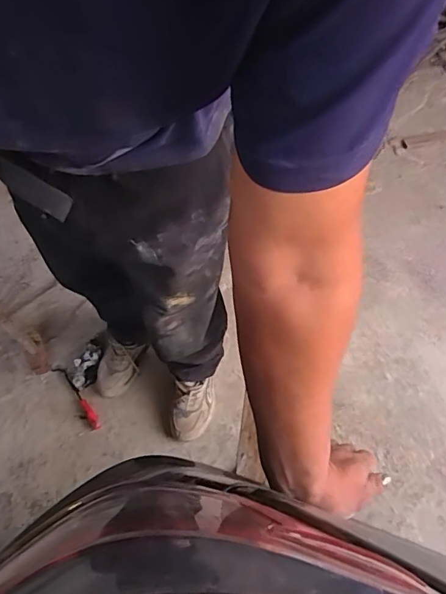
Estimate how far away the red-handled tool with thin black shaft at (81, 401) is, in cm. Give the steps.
Edges: (58, 367), (98, 429)
Actual span ≈ 19.8 cm
Span in pixels = √((98 − 58)² + (429 − 367)²) = 74 px
Focal length ≈ 480 px
Depth = focal length × actual span / span in pixels = 480 × 19.8 / 74 = 128.4 cm
